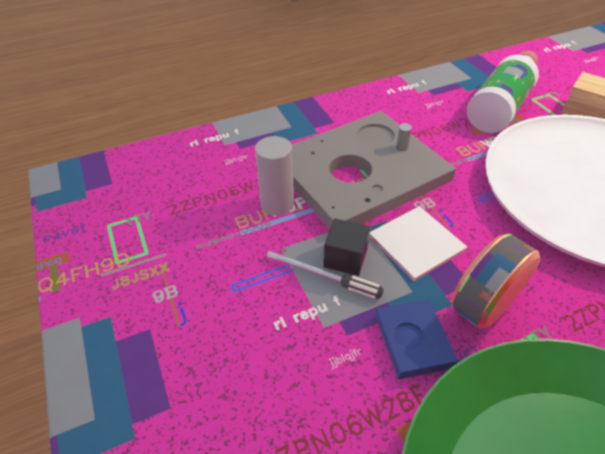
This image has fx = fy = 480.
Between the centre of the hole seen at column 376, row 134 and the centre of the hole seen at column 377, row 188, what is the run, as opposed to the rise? Approx. 0.104 meters
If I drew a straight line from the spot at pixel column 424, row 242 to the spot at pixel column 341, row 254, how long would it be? Approx. 0.101 meters
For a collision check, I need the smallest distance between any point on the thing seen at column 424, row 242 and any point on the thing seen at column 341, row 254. Approx. 0.013 meters
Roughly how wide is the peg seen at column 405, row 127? Approx. 0.015 meters
